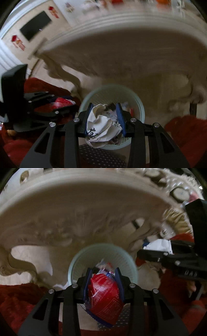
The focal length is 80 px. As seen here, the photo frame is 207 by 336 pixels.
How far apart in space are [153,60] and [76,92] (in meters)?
0.579

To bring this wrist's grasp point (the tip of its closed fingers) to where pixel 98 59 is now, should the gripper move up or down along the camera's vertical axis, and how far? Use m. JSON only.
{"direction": "up", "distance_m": 0.091}

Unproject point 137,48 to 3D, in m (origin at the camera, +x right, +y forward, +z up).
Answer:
(0.048, 0.101, 0.054)

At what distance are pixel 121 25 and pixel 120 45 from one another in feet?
0.115

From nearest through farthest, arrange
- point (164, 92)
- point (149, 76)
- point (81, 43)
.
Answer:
point (81, 43) < point (164, 92) < point (149, 76)

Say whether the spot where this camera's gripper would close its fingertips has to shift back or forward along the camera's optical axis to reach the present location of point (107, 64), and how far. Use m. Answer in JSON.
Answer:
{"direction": "forward", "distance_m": 0.056}

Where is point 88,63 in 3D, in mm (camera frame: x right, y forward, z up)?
(-42, 201, 55)

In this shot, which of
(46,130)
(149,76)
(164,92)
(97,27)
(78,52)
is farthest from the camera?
(149,76)

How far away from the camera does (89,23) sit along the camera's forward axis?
8.9 centimetres

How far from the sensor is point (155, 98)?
1.424 feet

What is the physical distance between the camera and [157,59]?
11.5cm

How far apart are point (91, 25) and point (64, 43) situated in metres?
0.062

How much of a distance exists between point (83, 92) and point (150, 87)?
20.30 inches

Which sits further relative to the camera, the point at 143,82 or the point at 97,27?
the point at 143,82

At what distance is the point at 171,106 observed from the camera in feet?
1.005

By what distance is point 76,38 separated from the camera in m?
0.101

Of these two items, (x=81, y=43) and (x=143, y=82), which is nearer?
(x=81, y=43)

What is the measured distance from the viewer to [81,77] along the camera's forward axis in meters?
0.739

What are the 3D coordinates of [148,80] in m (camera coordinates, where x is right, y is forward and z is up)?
(0.314, 0.507, 0.034)

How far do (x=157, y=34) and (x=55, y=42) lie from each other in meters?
0.181

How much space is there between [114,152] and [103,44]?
0.477 meters

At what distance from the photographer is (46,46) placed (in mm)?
159

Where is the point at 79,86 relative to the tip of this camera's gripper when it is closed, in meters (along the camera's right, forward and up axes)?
(-0.199, 0.488, 0.025)

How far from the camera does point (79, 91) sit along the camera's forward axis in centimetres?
64.9

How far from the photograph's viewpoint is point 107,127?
7.0 cm

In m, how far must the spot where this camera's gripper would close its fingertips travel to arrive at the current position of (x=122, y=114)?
0.046
